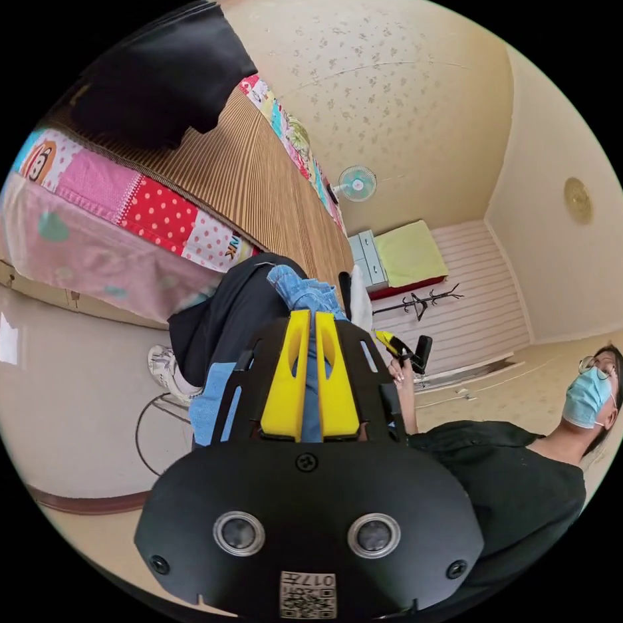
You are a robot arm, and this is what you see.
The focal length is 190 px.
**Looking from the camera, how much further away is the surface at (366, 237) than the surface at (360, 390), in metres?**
The surface at (366, 237) is farther by 2.79 m.

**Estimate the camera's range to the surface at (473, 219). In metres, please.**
The depth is 2.41 m.

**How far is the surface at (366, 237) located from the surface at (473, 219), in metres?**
My estimate is 2.17 m.

